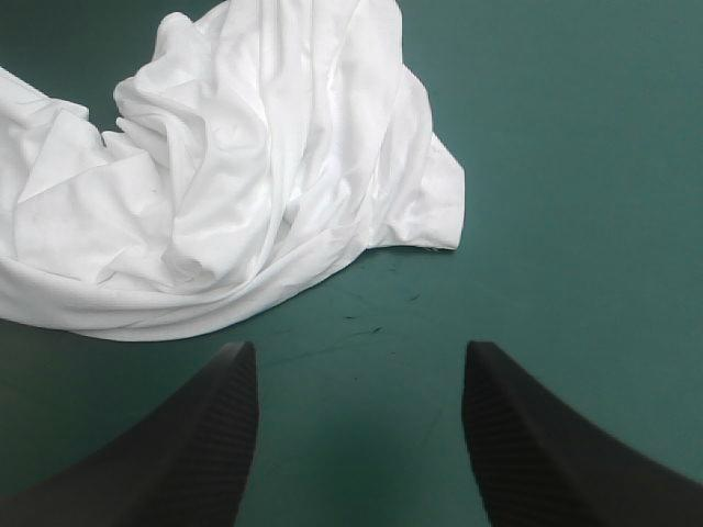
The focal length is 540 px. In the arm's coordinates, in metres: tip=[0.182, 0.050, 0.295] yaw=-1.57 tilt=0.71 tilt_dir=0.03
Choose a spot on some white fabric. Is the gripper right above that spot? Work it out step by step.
White fabric: at (277, 153)
Where the gripper would land: (355, 413)
Error right in the picture: about -0.055 m
Error up in the picture: about 0.164 m
Picture right, in the arm's axes = (cos(yaw), sin(yaw)) = (cos(-1.57), sin(-1.57)) = (0.001, -1.000)
Picture up, in the arm's axes = (-sin(yaw), cos(yaw)) = (1.000, 0.001)
Move = error right * picture right + error up * picture up = -0.055 * (0.001, -1.000) + 0.164 * (1.000, 0.001) = (0.164, 0.055) m
Goal = tip + move = (0.182, 0.050) + (0.164, 0.055) = (0.346, 0.105) m
Length of the move = sqrt(0.164^2 + 0.055^2) = 0.173 m
Lined up (within 0.02 m)? 0.173 >= 0.02, so no
